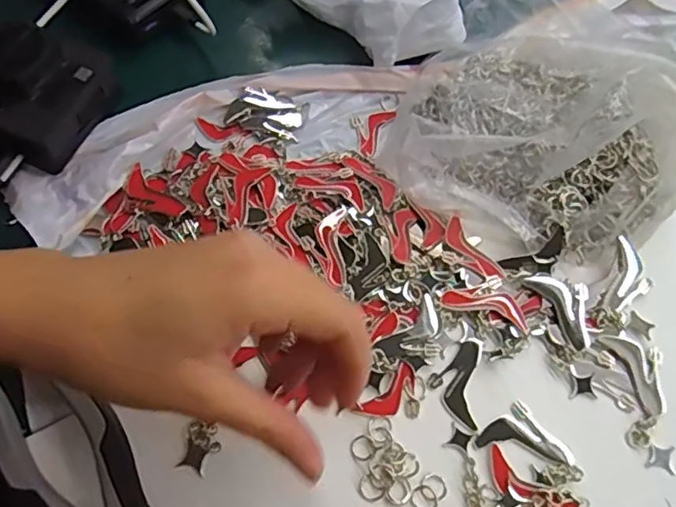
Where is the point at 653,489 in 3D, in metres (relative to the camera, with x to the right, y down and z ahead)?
(0.155, 0.116, 0.300)

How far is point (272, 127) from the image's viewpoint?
1.253ft

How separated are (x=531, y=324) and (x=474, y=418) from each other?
0.062 m

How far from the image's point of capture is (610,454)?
30.7 cm

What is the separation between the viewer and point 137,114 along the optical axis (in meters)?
0.378

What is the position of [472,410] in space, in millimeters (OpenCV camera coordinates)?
(69, 81, 310)

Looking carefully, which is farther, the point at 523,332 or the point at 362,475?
the point at 523,332

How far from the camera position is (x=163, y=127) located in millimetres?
365

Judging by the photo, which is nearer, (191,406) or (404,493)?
(191,406)

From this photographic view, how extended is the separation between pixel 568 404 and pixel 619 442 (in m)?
0.030

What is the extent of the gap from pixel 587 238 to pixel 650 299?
4.8 centimetres

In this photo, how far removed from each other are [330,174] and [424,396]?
0.468 ft

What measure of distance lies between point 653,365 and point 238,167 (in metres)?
0.258

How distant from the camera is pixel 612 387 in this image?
12.60 inches

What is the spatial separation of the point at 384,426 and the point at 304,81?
230 millimetres

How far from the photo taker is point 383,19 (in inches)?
14.76

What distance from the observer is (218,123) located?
385mm

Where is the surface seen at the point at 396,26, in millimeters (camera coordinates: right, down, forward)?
(36, -140, 368)

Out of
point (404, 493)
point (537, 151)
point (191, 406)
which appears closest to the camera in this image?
point (191, 406)

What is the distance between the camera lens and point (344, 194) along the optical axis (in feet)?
1.167

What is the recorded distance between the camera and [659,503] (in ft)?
0.974

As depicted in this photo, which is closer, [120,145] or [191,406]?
[191,406]

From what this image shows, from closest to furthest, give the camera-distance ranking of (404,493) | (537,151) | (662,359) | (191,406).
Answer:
(191,406)
(404,493)
(662,359)
(537,151)
